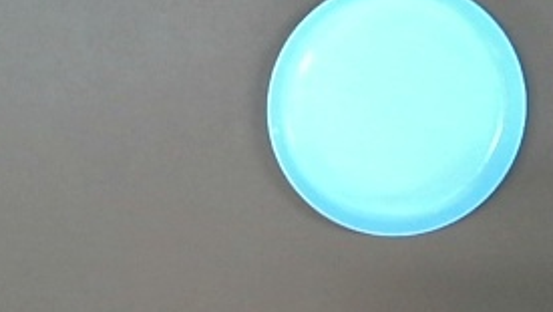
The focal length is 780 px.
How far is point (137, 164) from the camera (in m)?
0.611
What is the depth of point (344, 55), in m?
0.574
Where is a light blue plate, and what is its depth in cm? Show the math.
Pixel: (395, 91)
Edge pixels: (268, 106), (525, 106)
Size in the image = 525 - 268 = 257 px
Actual size ≈ 18.6 cm
Distance = focal length · actual size / size in the image = 780 · 18.6 / 257 = 56.5 cm
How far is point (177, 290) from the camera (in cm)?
62.3
